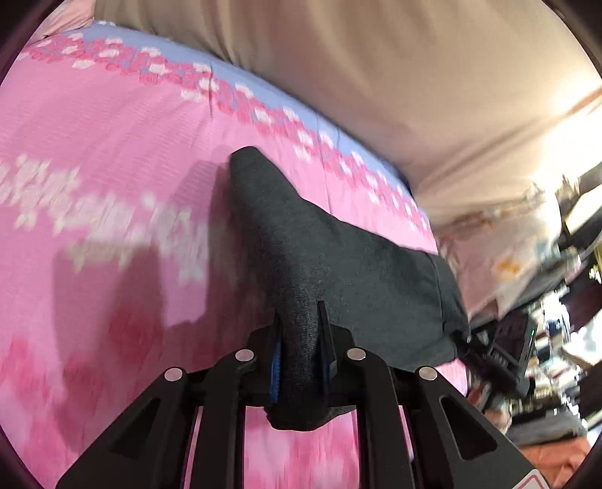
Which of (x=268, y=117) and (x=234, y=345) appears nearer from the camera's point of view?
(x=234, y=345)

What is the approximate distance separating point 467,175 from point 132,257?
75.7 cm

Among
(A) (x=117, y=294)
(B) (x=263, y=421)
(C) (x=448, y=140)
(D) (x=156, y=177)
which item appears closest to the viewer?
(A) (x=117, y=294)

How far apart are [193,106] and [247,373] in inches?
11.68

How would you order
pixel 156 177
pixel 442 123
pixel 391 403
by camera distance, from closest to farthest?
pixel 391 403, pixel 156 177, pixel 442 123

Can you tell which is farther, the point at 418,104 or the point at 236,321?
the point at 418,104

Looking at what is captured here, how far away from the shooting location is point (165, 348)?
120 millimetres

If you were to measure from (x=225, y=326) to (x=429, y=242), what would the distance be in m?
0.662

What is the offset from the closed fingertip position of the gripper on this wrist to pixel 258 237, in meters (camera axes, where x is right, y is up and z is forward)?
(-0.027, 0.044, 0.009)

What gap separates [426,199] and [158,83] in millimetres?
740

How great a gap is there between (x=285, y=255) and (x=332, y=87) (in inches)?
16.08

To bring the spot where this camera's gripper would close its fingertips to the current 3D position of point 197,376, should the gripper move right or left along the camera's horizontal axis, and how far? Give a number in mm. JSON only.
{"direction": "left", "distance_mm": 38}

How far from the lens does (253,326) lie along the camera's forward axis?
0.556 feet

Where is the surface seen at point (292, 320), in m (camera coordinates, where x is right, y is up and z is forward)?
(-0.005, -0.031, 0.103)

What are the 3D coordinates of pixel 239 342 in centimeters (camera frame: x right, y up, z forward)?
(-4.6, -6.5, 15.6)

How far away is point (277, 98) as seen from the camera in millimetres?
376

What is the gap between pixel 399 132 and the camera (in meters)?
0.460

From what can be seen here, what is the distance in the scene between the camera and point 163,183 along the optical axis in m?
0.164

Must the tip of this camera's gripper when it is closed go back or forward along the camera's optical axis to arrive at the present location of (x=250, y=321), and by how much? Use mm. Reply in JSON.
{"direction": "forward", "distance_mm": 40}

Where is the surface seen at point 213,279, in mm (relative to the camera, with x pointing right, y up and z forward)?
(-67, -20, 165)

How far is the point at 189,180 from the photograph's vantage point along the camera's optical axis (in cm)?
18.3

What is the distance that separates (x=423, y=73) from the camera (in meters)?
0.291

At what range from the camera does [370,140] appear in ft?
1.693

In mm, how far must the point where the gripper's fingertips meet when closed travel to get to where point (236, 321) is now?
61

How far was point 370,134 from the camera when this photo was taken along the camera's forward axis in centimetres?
49.2

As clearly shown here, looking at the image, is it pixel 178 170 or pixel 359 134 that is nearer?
pixel 178 170

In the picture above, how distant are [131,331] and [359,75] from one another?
48.0cm
